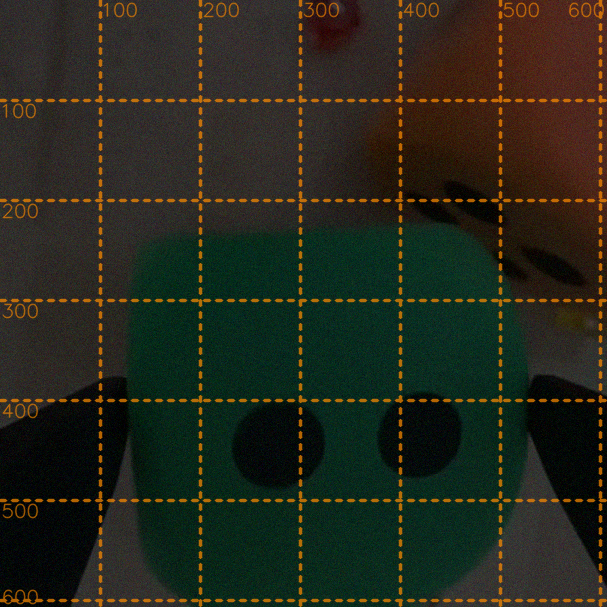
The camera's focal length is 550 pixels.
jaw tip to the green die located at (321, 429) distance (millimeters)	19
